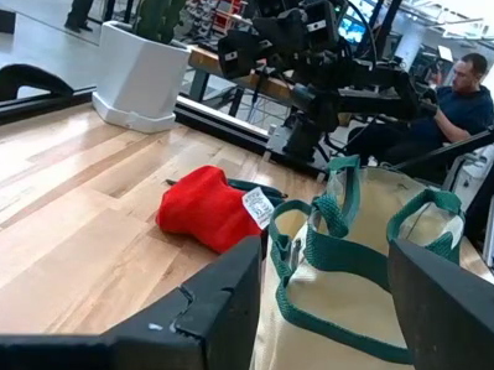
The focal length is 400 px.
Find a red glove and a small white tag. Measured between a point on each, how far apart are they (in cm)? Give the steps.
Red glove: at (203, 212), depth ~ 39.7 cm
Small white tag: at (258, 206), depth ~ 39.1 cm
Offset in the image plane ~ 5.5 cm
Depth offset = 39.7 - 39.1 = 0.6 cm
Straight-line distance = sqrt(offset in the image plane**2 + depth offset**2) = sqrt(5.5**2 + 0.6**2) = 5.5 cm
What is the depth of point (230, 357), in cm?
7.4
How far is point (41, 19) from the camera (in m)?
4.194
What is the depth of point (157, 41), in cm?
61.3
